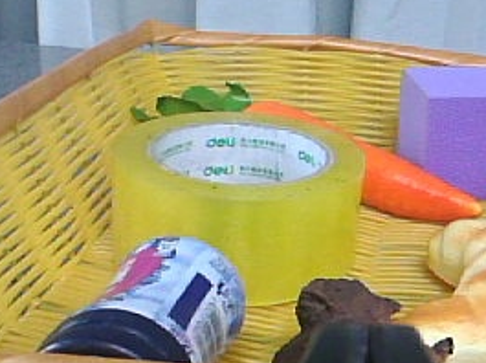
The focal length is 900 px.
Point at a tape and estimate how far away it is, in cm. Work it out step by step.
Pixel: (239, 206)
Endpoints: (114, 209), (358, 209)
Size in pixels = 358 - 114 = 244 px
True size ≈ 10.2 cm
Distance = focal length * true size / size in pixels = 900 * 10.2 / 244 = 37.6 cm
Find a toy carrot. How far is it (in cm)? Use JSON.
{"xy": [400, 176], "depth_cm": 46.2}
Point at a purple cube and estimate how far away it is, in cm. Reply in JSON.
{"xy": [463, 129], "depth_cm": 47.4}
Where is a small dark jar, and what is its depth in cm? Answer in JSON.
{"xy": [160, 303], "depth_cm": 26.9}
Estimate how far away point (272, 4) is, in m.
0.717
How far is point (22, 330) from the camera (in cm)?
33.2
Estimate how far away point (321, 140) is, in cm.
42.4
